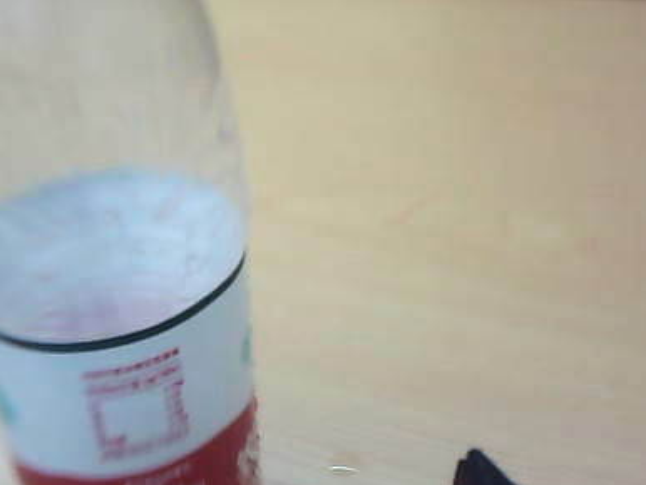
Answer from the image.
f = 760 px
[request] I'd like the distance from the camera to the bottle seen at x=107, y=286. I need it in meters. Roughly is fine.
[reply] 0.13 m
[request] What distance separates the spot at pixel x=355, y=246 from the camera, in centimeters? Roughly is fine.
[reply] 38 cm
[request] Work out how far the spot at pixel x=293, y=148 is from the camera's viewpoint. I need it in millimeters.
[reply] 466 mm
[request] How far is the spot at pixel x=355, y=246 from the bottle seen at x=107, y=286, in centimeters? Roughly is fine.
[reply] 26 cm
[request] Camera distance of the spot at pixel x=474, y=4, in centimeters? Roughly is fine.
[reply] 68 cm
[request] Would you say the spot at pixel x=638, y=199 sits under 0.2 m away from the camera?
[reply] nope
